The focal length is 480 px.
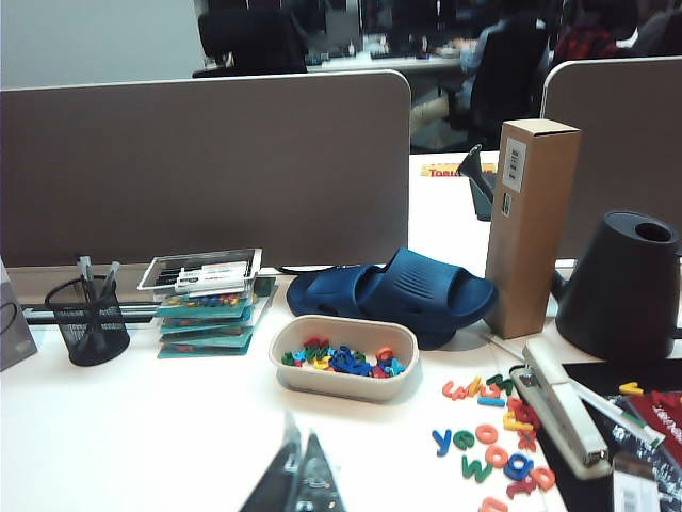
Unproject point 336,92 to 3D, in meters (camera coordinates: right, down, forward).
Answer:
(-0.016, -0.237, 0.709)

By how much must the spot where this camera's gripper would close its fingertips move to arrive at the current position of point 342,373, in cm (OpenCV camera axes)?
(0.3, 10.6, 48.5)

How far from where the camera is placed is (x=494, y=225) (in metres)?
0.658

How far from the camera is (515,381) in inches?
23.92

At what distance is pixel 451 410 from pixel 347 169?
38.9 cm

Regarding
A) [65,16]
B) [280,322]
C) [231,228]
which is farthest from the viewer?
[65,16]

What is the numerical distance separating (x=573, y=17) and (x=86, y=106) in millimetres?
1580

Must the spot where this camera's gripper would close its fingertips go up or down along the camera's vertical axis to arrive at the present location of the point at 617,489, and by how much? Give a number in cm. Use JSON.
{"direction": "down", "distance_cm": 18.7}

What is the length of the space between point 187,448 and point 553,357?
43.4 centimetres

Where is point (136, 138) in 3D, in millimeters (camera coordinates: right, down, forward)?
(-326, -181, 756)

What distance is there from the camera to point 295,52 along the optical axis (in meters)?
1.885

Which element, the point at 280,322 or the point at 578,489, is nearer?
the point at 578,489

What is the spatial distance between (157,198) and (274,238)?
201 mm

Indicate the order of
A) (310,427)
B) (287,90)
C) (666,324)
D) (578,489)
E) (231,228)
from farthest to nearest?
(231,228) → (287,90) → (666,324) → (310,427) → (578,489)

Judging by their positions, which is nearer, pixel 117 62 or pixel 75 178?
pixel 75 178

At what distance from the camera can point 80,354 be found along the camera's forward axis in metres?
0.691

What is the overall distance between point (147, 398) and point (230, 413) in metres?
0.120

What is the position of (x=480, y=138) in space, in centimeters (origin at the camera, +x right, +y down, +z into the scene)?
(78.8, -69.0, 288.1)

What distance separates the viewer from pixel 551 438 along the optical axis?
534 millimetres

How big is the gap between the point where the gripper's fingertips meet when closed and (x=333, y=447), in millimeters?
484

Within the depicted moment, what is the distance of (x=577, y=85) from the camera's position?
2.251 ft

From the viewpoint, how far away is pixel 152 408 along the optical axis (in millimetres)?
614

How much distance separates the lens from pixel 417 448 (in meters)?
0.538

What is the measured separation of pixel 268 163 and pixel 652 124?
1.879 feet

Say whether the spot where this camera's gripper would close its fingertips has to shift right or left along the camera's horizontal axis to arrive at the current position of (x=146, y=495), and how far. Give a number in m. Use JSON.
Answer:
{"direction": "left", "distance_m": 0.199}

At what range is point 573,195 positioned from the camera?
76.5 centimetres

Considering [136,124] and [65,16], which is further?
[65,16]
